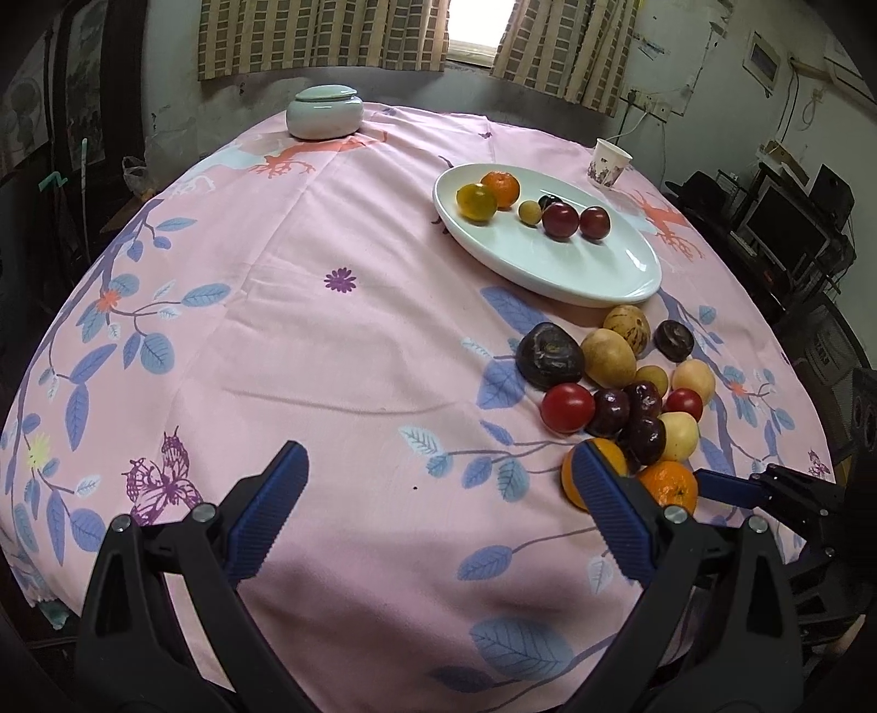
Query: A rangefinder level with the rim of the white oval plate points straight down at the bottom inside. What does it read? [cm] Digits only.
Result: 2.8
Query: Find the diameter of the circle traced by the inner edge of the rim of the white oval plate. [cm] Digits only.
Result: 24.4
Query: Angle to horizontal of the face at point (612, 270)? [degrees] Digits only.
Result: 4
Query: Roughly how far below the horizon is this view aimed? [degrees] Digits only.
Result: 51
